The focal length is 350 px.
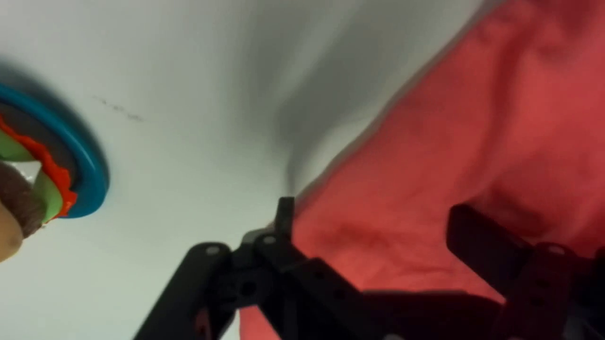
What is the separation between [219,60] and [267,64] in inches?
0.80

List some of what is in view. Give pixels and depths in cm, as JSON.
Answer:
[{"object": "layered burger", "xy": [23, 191], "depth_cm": 15.3}, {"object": "round teal plate", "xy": [92, 172], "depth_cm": 17.7}]

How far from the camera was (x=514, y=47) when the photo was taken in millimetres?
114

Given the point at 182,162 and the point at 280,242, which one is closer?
the point at 280,242

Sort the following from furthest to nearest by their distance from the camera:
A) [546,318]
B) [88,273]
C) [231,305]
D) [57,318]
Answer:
[57,318], [88,273], [231,305], [546,318]

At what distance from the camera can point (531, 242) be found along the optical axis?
15.4 centimetres

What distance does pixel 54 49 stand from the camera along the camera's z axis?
15.4 cm

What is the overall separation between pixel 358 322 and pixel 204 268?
51mm

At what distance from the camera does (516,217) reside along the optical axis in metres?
0.151

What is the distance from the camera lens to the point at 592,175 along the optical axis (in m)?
0.131

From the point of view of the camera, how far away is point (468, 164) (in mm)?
143

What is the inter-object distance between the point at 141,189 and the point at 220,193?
4.9 cm

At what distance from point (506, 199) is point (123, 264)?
255 millimetres

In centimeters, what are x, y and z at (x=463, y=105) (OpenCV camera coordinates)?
(6.0, -2.4, 12.9)

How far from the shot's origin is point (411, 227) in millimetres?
170

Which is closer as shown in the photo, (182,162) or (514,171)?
(514,171)

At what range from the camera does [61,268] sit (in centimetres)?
28.3

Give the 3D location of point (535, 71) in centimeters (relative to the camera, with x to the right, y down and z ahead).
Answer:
(7.5, -3.2, 11.3)
